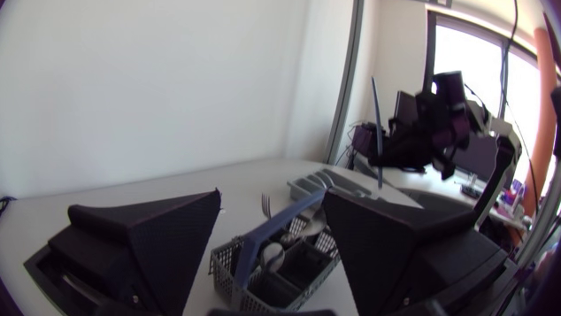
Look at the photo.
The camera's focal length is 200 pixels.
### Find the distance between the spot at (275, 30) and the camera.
About 31.8 inches.

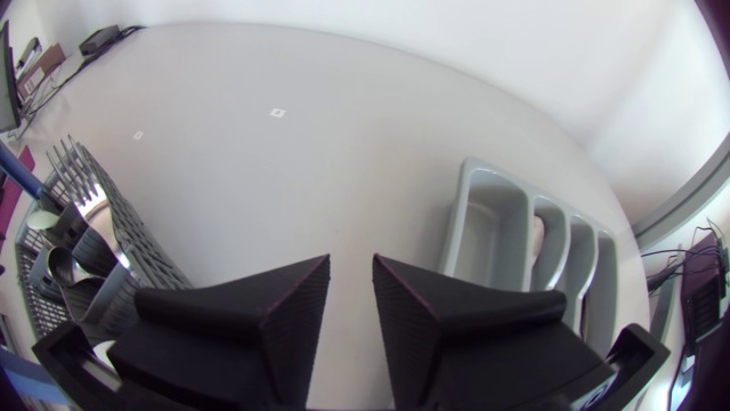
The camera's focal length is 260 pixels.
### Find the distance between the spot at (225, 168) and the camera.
About 11.0 inches.

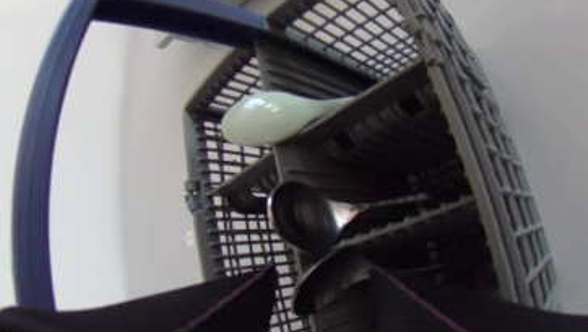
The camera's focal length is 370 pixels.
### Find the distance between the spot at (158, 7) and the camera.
About 5.1 inches.

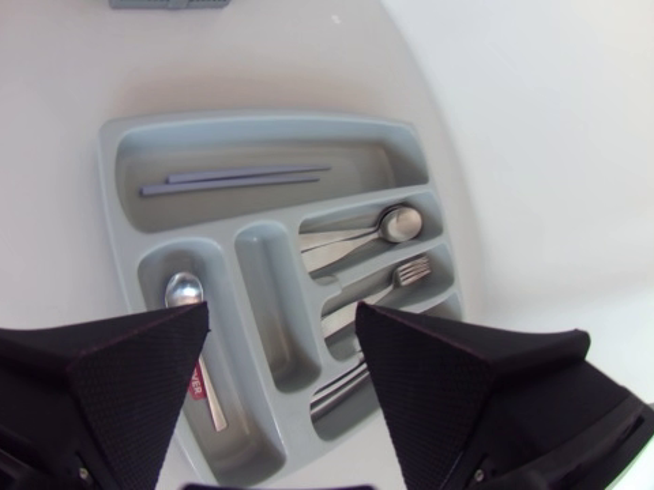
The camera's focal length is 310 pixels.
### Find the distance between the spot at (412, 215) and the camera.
About 14.8 inches.

